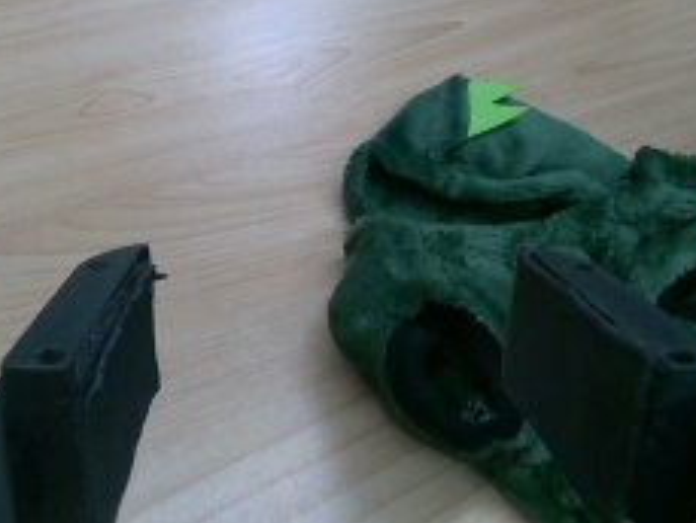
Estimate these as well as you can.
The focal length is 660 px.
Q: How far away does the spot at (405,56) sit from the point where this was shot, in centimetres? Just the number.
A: 32.4
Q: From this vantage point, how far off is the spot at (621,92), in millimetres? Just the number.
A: 346
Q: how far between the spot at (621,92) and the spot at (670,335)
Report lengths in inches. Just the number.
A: 11.9
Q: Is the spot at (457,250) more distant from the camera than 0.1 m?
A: yes
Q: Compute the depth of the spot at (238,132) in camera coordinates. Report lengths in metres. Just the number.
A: 0.267
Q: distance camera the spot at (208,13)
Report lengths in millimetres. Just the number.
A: 310
